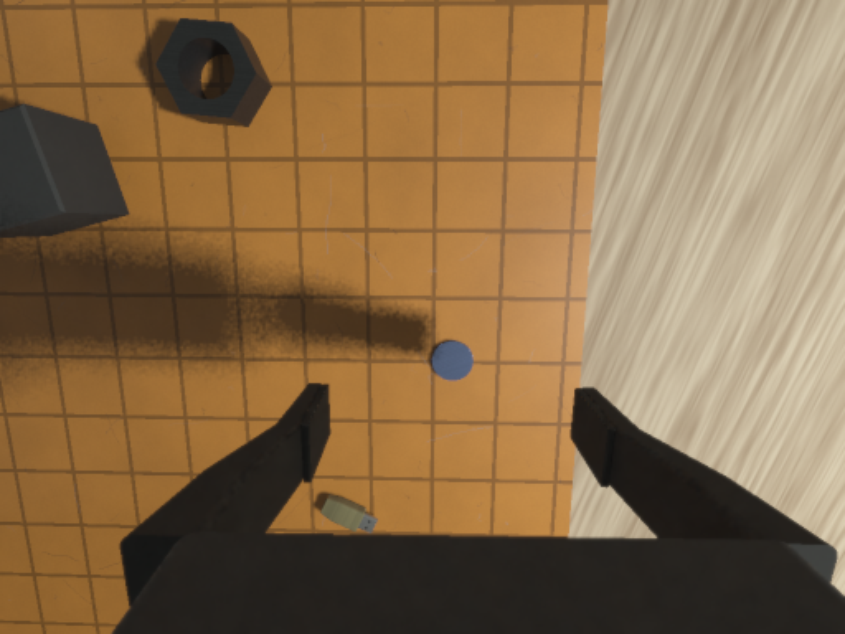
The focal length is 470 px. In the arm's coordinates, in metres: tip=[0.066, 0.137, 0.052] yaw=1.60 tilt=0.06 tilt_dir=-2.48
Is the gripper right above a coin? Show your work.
Coin: at (453, 360)
Going straight down, the gripper lands at: (447, 355)
Gap right in the picture ≈ 0.003 m
Gap up in the picture ≈ -0.002 m
Picture right, in the arm's axes = (cos(yaw), sin(yaw)) = (cos(1.60), sin(1.60)) = (-0.029, 1.000)
Picture up, in the arm's axes = (-sin(yaw), cos(yaw)) = (-1.000, -0.029)
Move = gap right × picture right + gap up × picture up = 0.003 × (-0.029, 1.000) + (-0.002) × (-1.000, -0.029) = (0.002, 0.003) m
Goal = tip + move = (0.066, 0.137) + (0.002, 0.003) = (0.068, 0.140) m
Length of the move = √(0.002² + 0.003²) = 0.004 m
Lined up (within 0.02 m)? 0.004 < 0.02, so yes
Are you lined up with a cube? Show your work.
Cube: at (53, 174)
Going straight down, the gripper lands at: (447, 355)
Gap right in the picture ≈ -0.138 m
Gap up in the picture ≈ 0.071 m
Picture right, in the arm's axes = (cos(yaw), sin(yaw)) = (cos(1.60), sin(1.60)) = (-0.029, 1.000)
Picture up, in the arm's axes = (-sin(yaw), cos(yaw)) = (-1.000, -0.029)
Move = gap right × picture right + gap up × picture up = -0.138 × (-0.029, 1.000) + 0.071 × (-1.000, -0.029) = (-0.067, -0.140) m
Goal = tip + move = (0.066, 0.137) + (-0.067, -0.140) = (-0.001, -0.003) m
Length of the move = √((-0.067)² + (-0.140)²) = 0.155 m
Lined up (within 0.02 m)? 0.155 ≥ 0.02, so no
